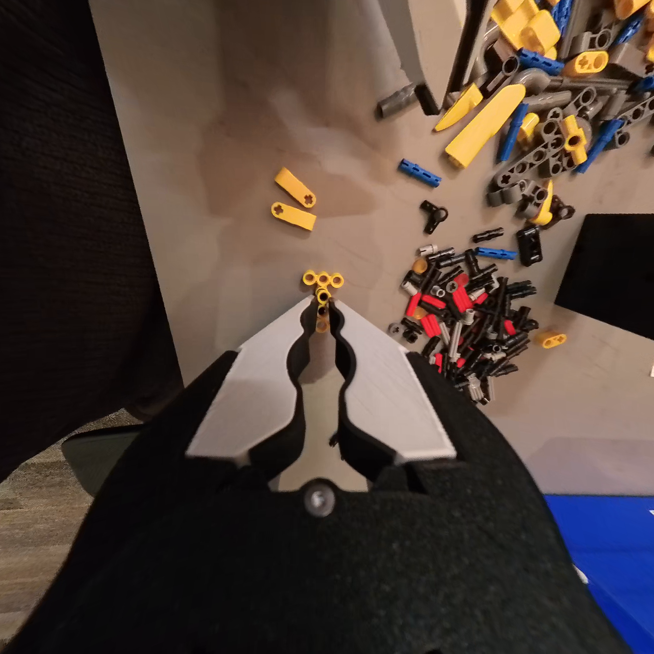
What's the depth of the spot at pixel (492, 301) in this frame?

7.0 inches

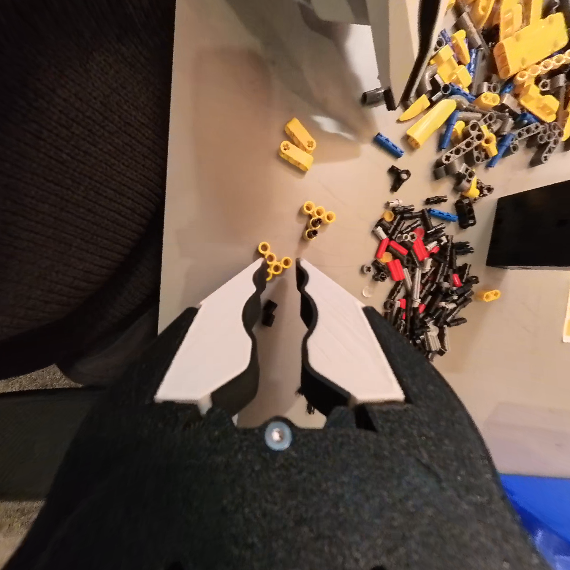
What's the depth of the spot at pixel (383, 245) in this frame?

7.0 inches

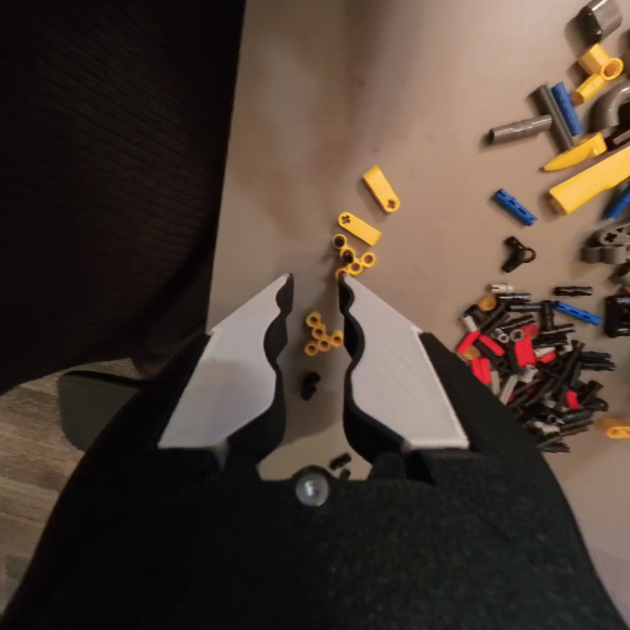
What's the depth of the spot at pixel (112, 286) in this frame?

6.2 inches

